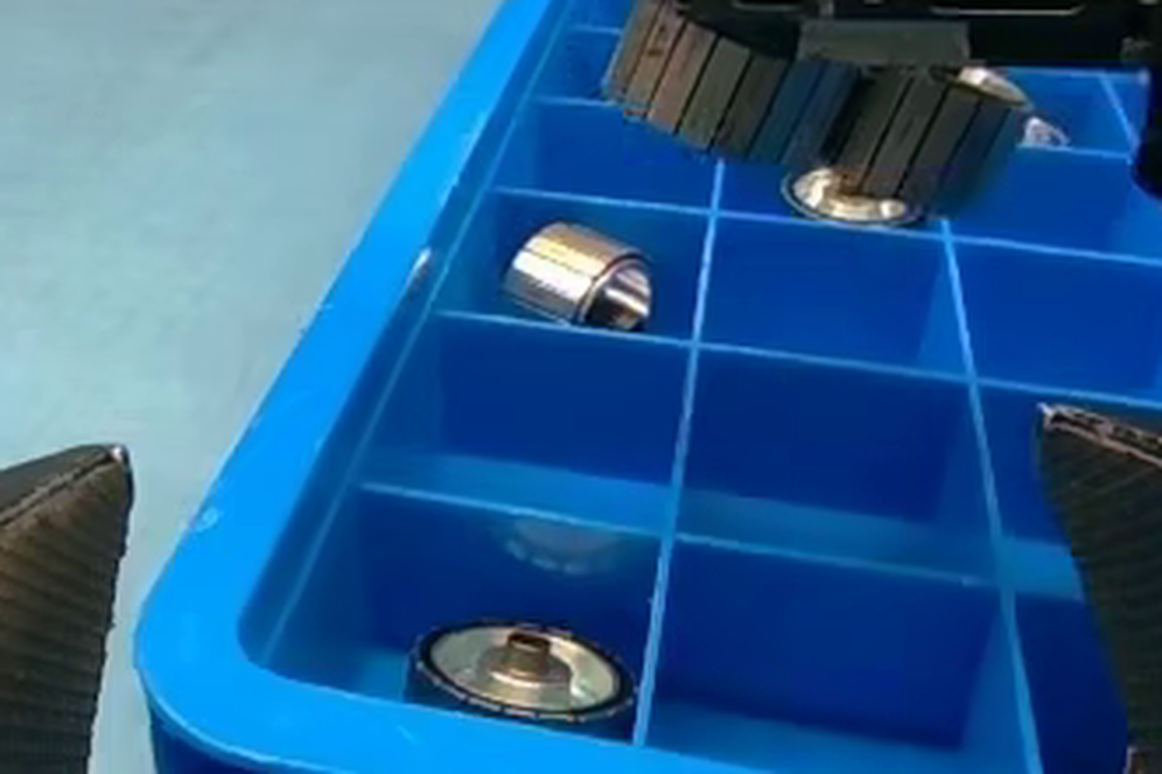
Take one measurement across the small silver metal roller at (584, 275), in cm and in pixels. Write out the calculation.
Actual size: about 3.1 cm
Edges: (514, 261), (647, 288)
Apparent size = sqrt((647 - 514)^2 + (288 - 261)^2) = 136 px
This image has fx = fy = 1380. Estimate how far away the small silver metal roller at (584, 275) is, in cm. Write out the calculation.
Depth = focal length * actual size / apparent size = 1380 * 3.1 / 136 = 31.5 cm
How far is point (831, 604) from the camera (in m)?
0.224
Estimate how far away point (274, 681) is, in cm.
16.9
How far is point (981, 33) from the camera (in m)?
0.171
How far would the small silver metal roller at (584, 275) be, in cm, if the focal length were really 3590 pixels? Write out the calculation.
Depth = focal length * actual size / apparent size = 3590 * 3.1 / 136 = 81.8 cm
